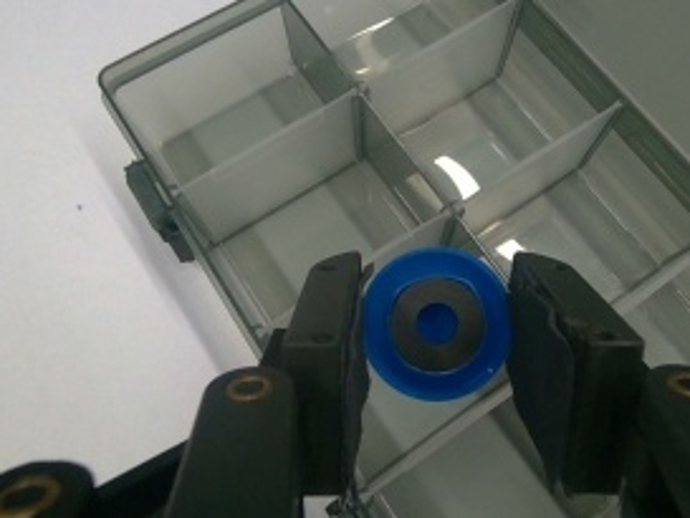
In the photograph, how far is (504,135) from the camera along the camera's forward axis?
205 mm

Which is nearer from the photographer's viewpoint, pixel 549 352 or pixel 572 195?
pixel 549 352

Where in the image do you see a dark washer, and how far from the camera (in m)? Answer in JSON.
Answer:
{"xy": [410, 327], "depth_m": 0.087}

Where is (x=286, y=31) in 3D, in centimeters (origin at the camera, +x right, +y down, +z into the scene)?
(-2.0, -8.0, 19.6)

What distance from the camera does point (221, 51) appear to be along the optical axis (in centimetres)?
18.8

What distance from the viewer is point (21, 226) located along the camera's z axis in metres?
0.205

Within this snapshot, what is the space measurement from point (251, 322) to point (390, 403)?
0.058m

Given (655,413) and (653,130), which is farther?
(653,130)

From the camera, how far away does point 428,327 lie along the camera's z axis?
0.087 meters

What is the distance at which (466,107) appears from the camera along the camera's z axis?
0.209 meters

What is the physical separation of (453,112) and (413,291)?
14.0cm

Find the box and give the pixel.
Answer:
(236, 150)

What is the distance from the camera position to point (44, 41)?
23.1 centimetres

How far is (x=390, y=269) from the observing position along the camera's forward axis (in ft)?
0.297

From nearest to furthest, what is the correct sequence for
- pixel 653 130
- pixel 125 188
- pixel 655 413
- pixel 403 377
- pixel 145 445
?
pixel 655 413, pixel 403 377, pixel 653 130, pixel 145 445, pixel 125 188

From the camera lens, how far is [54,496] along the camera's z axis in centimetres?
5.6

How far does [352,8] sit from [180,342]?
136 millimetres

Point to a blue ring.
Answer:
[484, 291]

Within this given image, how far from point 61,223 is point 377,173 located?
11.5 centimetres

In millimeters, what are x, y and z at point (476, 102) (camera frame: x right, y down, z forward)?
(51, -61, 210)
